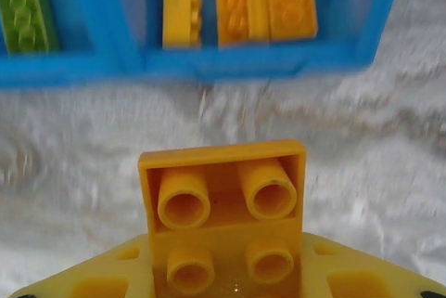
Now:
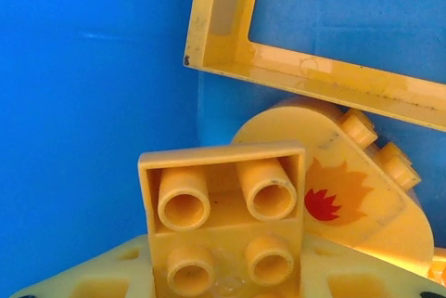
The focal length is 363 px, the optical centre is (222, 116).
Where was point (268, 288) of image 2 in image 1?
moved
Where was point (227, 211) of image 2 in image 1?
moved
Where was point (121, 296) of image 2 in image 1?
on the gripper
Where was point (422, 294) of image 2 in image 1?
on the gripper
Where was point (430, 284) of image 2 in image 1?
on the gripper
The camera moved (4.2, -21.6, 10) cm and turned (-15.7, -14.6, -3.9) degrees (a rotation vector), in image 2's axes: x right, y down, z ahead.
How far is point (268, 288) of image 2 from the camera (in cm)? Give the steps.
Same point in image 1: it moved, so can't triangulate
Depth by eye: about 7.5 cm
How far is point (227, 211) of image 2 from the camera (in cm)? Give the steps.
Same point in image 1: it moved, so can't triangulate
Depth by eye: about 7.2 cm
